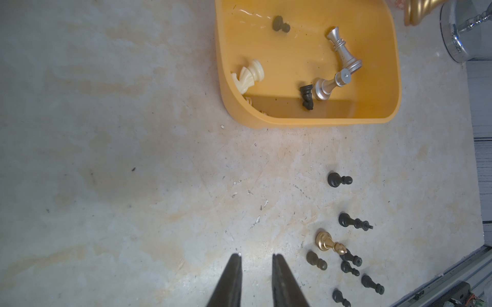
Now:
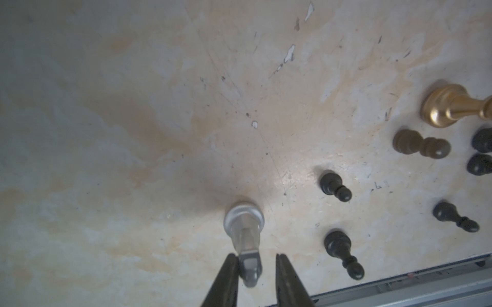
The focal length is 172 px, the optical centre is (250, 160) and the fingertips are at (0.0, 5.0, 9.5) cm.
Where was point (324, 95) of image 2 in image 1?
[273, 237]
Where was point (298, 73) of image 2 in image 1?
[261, 227]
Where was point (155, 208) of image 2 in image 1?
out of view
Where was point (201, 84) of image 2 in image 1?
[214, 234]
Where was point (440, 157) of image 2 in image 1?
[324, 269]
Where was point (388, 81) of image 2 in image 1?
[300, 229]
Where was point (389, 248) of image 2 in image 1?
out of view
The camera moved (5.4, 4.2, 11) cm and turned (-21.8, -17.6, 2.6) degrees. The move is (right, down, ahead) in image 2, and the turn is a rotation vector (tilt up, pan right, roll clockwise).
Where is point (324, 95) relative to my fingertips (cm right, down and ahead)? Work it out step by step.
In image 1: (273, 237)
Lens distortion: small, but non-square pixels can throw off triangulation
Estimated depth ≈ 10.8 cm
Right of the camera ≈ 4.7 cm
Down from the camera ≈ -3.8 cm
Offset = (right, down, depth) - fingertips = (4.7, -3.8, 10.8) - (0.0, 5.0, 9.5) = (4.7, -8.8, 1.3) cm
Would closing now pinch that exact spot? no
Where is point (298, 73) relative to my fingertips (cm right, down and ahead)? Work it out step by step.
In image 1: (261, 227)
Lens distortion: small, but non-square pixels can throw off triangulation
Estimated depth ≈ 10.3 cm
Right of the camera ≈ 2.9 cm
Down from the camera ≈ -4.9 cm
Offset = (right, down, depth) - fingertips = (2.9, -4.9, 10.3) - (0.0, 5.0, 9.5) = (2.9, -9.9, 0.8) cm
Would closing now pinch that exact spot? no
